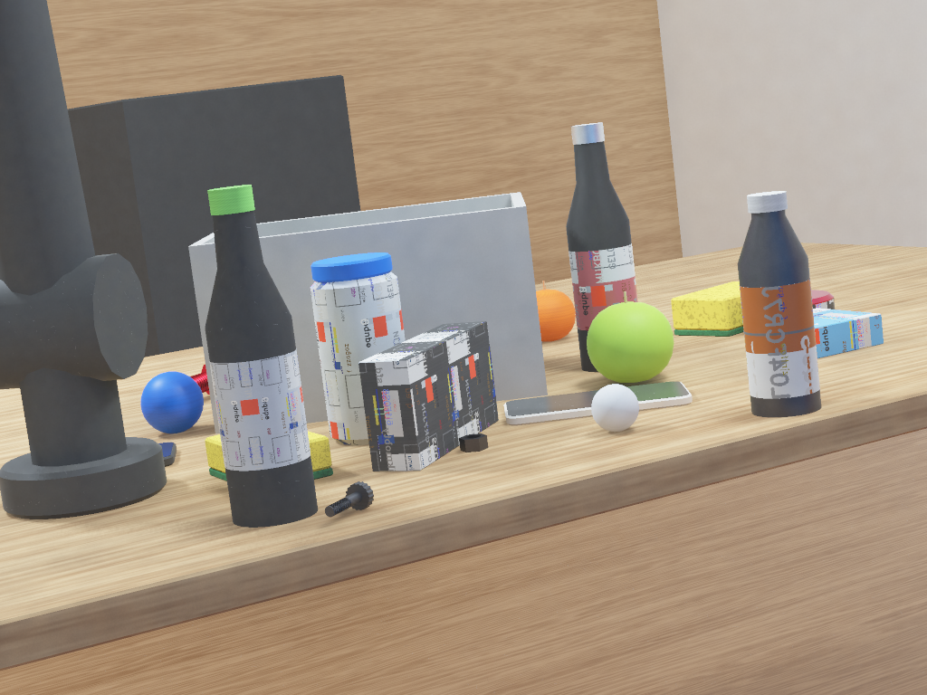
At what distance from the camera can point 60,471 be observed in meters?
1.27

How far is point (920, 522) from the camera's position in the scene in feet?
11.03

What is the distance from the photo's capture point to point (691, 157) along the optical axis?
6.26 m

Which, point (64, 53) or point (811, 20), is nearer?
point (64, 53)

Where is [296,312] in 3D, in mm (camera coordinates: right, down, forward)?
(-148, -31, 1513)

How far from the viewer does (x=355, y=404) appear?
4.567 feet

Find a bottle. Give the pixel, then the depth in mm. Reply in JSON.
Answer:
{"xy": [597, 236], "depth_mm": 1585}

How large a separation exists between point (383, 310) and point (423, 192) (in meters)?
4.29

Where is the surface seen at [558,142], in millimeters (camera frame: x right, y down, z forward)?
(333, -721, 5994)

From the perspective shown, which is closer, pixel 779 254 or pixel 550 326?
pixel 779 254

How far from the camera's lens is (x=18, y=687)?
3022 millimetres

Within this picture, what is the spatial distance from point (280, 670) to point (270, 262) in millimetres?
1576

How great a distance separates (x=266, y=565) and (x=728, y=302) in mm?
761

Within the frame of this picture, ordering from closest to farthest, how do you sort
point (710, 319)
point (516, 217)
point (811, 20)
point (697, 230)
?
1. point (516, 217)
2. point (710, 319)
3. point (811, 20)
4. point (697, 230)

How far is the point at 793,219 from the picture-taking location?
5923mm

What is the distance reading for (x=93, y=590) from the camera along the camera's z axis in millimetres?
1058

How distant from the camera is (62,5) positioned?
15.932ft

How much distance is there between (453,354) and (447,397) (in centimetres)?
3.8

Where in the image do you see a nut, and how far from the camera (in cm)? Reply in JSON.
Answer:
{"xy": [473, 442], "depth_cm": 132.3}
